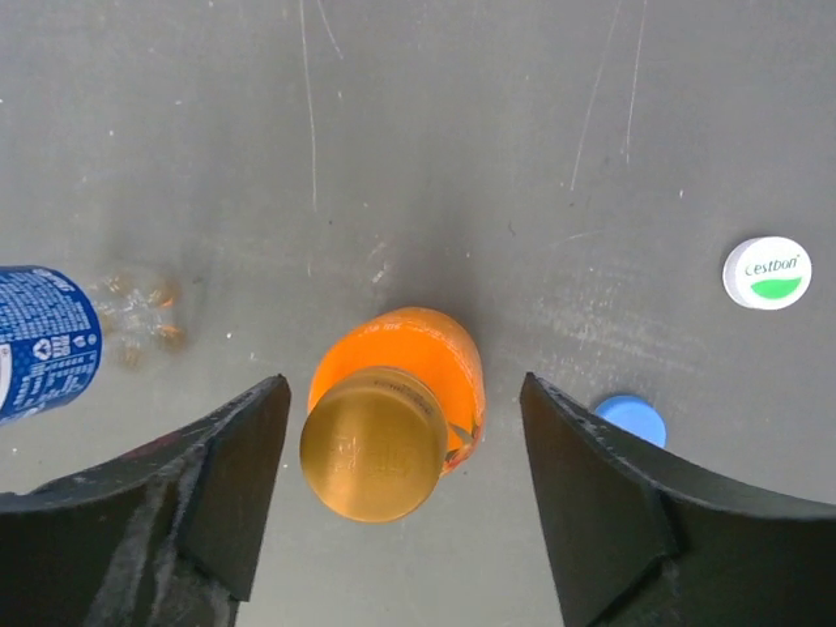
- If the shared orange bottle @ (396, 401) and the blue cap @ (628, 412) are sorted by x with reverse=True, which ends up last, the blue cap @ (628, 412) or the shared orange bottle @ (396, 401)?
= the shared orange bottle
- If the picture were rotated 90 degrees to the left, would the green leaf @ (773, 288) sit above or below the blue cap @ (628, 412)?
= above
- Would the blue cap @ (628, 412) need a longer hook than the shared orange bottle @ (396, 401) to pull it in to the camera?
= yes
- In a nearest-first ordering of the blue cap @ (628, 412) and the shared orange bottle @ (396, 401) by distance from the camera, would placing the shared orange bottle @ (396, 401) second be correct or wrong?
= wrong
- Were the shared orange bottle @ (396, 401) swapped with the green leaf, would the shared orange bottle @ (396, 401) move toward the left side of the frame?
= no
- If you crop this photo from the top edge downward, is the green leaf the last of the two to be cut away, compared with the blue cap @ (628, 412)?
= no
